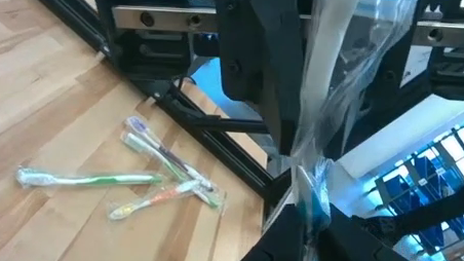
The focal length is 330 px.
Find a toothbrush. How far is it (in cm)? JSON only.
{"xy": [30, 177], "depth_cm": 34.6}
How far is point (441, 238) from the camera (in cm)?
518.7
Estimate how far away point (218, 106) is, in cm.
81.8
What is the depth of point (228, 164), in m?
0.69
